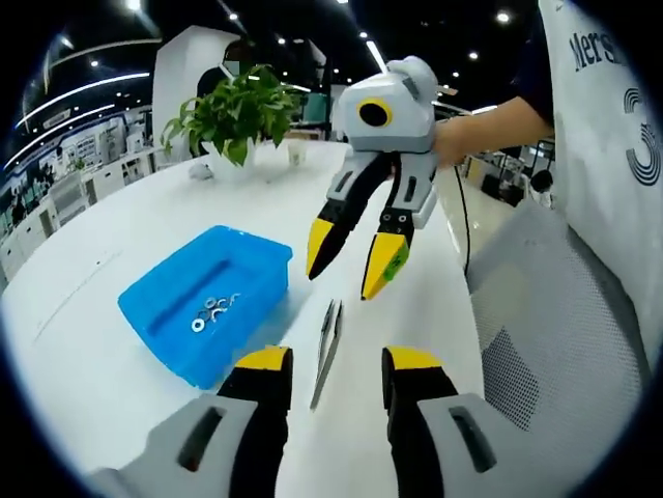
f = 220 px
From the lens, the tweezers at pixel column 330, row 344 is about 19.6 cm away.
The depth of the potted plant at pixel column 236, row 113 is 38.1 cm.
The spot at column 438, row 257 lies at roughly 34.0 cm from the camera.
